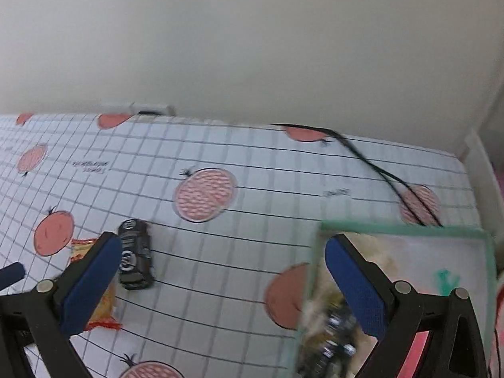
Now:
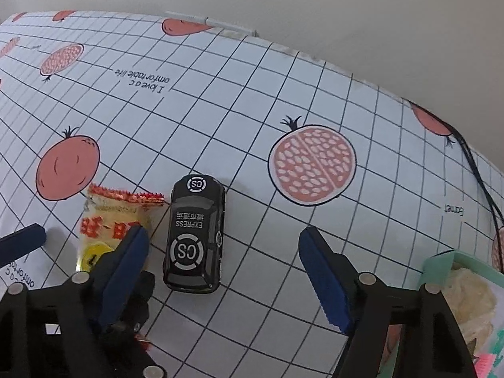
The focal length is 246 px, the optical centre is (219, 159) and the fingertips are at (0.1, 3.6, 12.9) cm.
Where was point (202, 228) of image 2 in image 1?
[133, 246]
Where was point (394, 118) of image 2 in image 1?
[266, 143]
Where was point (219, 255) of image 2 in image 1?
[150, 262]
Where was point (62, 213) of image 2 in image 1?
[56, 261]
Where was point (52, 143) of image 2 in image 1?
[40, 219]
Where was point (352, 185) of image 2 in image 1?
[234, 201]
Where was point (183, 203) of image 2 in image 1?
[122, 236]
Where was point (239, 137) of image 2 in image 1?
[155, 190]
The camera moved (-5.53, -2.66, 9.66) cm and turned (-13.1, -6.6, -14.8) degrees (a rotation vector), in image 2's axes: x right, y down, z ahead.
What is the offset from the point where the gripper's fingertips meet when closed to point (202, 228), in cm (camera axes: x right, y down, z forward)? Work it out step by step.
Match in image 1: (133, 246)
Lens distortion: too large to triangulate
Depth ≈ 12.8 cm
Right of the camera = (x − centre x) × depth / focal length = (202 − 219) × 12.8 / 246 = -0.9 cm
Down from the camera = (y − centre y) × depth / focal length = (228 − 159) × 12.8 / 246 = 3.6 cm
Offset = (right, down, depth) − fingertips = (-0.9, 3.6, 12.8) − (0.1, 3.6, 12.9) = (-1.0, 0.0, -0.1) cm
Between the fingers? yes
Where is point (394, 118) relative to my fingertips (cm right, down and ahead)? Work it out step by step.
Match in image 1: (266, 143)
Lens distortion: too large to triangulate
Depth ≈ 17.9 cm
Right of the camera ≈ 15.9 cm
Down from the camera ≈ -3.8 cm
Offset = (right, down, depth) − fingertips = (15.9, -3.8, 17.9) − (0.1, 3.6, 12.9) = (15.8, -7.4, 5.0) cm
Between the fingers? no
